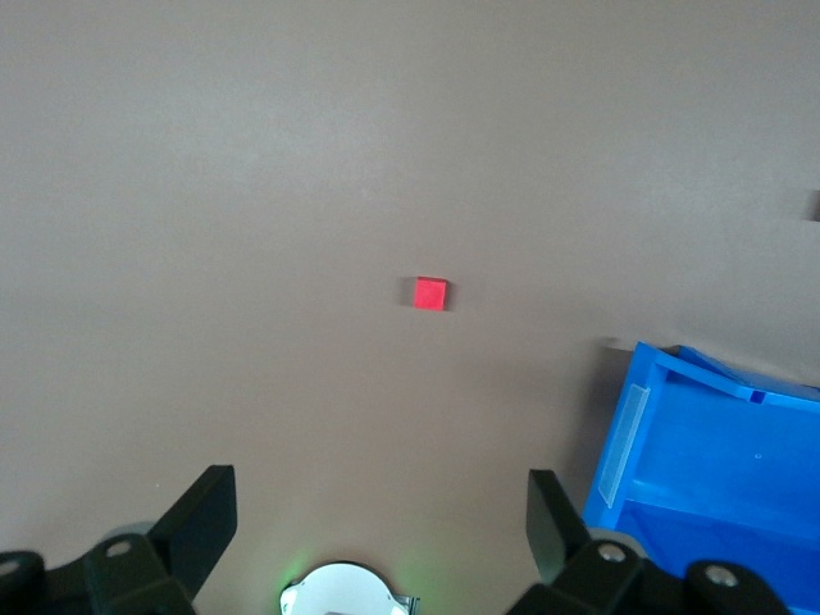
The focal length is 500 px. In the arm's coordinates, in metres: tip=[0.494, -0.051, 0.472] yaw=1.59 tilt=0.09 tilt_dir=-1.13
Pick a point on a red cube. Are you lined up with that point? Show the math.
Red cube: at (429, 295)
Where the gripper would land: (437, 315)
Gap right in the image ≈ -0.007 m
Gap up in the image ≈ 0.027 m
Image right, in the arm's axes = (cos(yaw), sin(yaw)) = (cos(1.59), sin(1.59)) = (-0.019, 1.000)
Image up, in the arm's axes = (-sin(yaw), cos(yaw)) = (-1.000, -0.019)
Move = gap right · image right + gap up · image up = -0.007 · (-0.019, 1.000) + 0.027 · (-1.000, -0.019) = (-0.027, -0.008) m
Target = tip + move = (0.494, -0.051) + (-0.027, -0.008) = (0.467, -0.059) m
Distance to move = √((-0.027)² + (-0.008)²) = 0.028 m
Lined up (within 0.02 m)? 0.028 ≥ 0.02, so no
